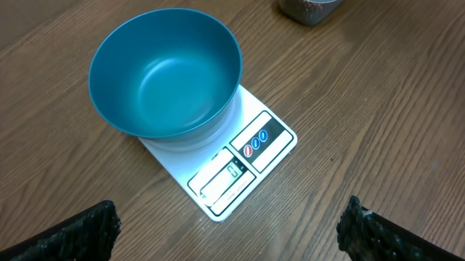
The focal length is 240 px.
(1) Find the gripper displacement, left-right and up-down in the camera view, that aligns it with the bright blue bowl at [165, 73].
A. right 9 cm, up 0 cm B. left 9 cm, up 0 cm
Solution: B
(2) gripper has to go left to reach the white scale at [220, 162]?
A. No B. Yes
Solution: B
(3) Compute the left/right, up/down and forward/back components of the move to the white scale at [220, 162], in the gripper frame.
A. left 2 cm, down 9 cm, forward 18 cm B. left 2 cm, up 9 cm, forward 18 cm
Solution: A
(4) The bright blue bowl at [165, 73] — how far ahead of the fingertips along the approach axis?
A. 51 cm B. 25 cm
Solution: B
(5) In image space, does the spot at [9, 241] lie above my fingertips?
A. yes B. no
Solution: B
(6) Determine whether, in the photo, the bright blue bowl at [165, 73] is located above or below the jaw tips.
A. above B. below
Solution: A
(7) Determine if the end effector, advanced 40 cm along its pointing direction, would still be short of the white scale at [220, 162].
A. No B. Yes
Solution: A
